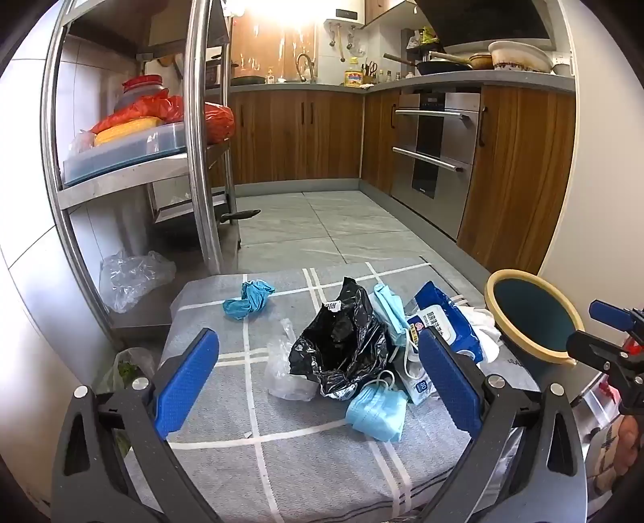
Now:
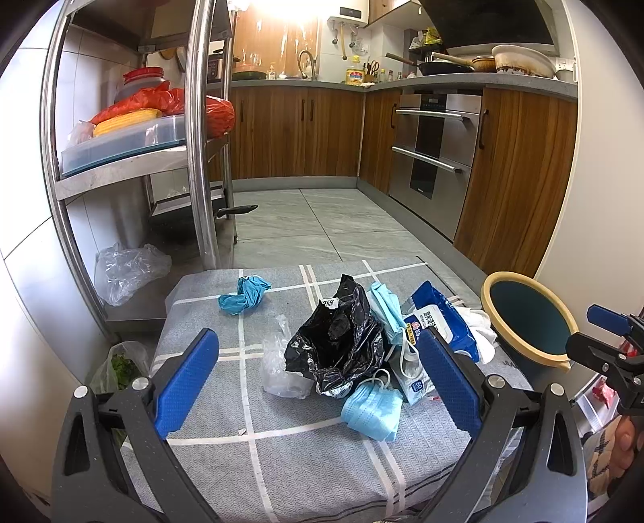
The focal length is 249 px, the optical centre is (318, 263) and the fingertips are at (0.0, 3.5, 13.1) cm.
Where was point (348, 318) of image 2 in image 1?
[351, 320]
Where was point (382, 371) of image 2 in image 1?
[387, 372]
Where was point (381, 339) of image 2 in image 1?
[385, 340]
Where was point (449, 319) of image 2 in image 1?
[453, 319]
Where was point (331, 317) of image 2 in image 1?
[334, 319]
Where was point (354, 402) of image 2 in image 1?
[359, 403]
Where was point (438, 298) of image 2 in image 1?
[441, 298]
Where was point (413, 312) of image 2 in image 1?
[417, 313]
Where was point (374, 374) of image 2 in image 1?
[378, 376]
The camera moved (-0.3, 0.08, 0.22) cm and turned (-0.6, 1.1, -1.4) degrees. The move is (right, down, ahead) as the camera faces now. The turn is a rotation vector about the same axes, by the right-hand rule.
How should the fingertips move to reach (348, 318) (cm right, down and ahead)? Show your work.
Same point in image 1: (351, 320)
Lens distortion: small
With the camera's turn undone = (351, 320) rotated by (0.6, -1.1, 1.4) degrees = (345, 318)
Parallax in x = 345 - 348 = -3 px, too small to triangulate
Estimated depth ≈ 24.1 cm
Right of the camera = (x - centre x) × depth / focal length = (348 - 318) × 24.1 / 249 = 2.9 cm
Down from the camera = (y - centre y) × depth / focal length = (318 - 263) × 24.1 / 249 = 5.3 cm
From the fingertips = (right, down, depth) - fingertips = (2.9, 5.3, 24.1) - (0.0, 3.5, 13.1) = (2.9, 1.8, 11.0) cm
Between the fingers? no
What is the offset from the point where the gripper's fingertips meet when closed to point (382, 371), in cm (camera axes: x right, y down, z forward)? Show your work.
Same point in image 1: (387, 372)
Lens distortion: too large to triangulate
Estimated depth ≈ 26.9 cm
Right of the camera ≈ 7.6 cm
Down from the camera ≈ 12.8 cm
From the fingertips = (right, down, depth) - fingertips = (7.6, 12.8, 26.9) - (0.0, 3.5, 13.1) = (7.6, 9.3, 13.8) cm
Between the fingers? no
